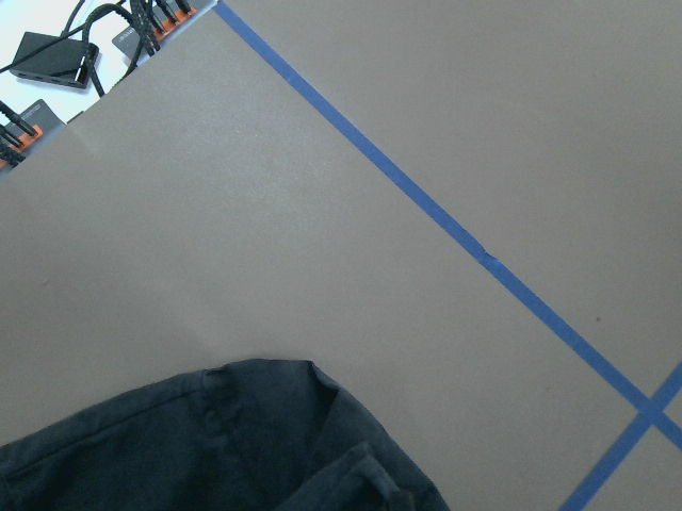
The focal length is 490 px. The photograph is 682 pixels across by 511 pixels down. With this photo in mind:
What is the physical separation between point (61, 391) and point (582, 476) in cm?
31.4

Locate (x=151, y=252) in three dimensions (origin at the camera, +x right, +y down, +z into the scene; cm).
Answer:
(-12.4, -0.1, 32.0)

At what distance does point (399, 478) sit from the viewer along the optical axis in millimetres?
278

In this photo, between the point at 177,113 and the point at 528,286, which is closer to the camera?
the point at 528,286

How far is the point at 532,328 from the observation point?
0.307 m

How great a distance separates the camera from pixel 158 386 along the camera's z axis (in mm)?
295

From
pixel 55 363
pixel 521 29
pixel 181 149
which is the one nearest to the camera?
pixel 55 363

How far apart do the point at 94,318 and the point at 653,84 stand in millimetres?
411

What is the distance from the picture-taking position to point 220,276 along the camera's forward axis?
1.038 feet

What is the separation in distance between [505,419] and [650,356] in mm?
99

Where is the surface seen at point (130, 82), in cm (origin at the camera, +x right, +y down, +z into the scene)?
(-15.1, -12.2, 35.1)

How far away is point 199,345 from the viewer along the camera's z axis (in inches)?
12.01

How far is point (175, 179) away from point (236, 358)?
0.128 meters

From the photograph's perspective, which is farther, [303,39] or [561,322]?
[303,39]

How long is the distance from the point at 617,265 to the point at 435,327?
4.92 inches

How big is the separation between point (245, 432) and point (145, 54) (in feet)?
1.085

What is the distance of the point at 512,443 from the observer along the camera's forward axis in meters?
0.291

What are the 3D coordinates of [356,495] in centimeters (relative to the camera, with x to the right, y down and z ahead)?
(0.5, 8.6, 17.6)

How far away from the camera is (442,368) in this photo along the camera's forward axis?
30.2 centimetres

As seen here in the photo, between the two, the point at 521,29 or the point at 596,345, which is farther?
the point at 521,29

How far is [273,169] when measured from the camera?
334 mm

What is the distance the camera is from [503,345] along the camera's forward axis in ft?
1.001

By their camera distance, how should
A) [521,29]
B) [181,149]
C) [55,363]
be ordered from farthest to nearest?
1. [521,29]
2. [181,149]
3. [55,363]
